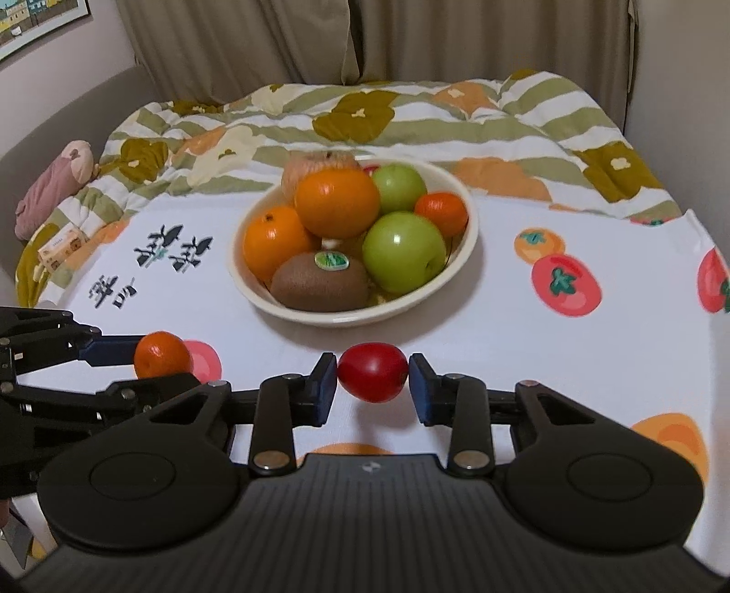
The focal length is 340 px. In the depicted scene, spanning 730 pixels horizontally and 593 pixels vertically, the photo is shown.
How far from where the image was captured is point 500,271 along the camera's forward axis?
0.810 feet

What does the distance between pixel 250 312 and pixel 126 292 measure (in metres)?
0.173

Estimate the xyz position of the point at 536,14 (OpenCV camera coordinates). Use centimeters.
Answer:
(58.3, -93.1, 79.7)

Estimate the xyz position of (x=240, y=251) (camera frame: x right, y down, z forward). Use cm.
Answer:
(-10.5, -2.5, 26.2)

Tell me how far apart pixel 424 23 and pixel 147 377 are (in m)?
1.291

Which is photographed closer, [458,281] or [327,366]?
[327,366]

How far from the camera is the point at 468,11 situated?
866mm

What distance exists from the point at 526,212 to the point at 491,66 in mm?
1075

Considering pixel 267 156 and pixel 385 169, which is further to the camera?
pixel 267 156

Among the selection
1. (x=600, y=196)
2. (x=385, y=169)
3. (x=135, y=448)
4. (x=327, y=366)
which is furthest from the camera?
(x=600, y=196)

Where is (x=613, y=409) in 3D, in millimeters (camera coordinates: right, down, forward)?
(152, 80, 160)

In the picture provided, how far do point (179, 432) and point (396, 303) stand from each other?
0.151m

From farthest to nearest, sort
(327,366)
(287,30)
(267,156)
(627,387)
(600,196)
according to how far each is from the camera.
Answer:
(287,30)
(267,156)
(600,196)
(627,387)
(327,366)

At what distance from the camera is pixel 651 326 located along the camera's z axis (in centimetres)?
18.8

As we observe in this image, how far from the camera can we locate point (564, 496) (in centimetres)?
4.2

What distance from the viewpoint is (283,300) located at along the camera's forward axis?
21.2cm

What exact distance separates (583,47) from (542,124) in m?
0.520

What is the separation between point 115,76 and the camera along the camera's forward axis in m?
0.988

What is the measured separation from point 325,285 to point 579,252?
209 mm

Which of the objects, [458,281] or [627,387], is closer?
[627,387]

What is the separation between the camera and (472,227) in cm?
23.4

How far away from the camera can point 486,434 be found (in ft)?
0.216

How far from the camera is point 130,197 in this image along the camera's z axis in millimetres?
842
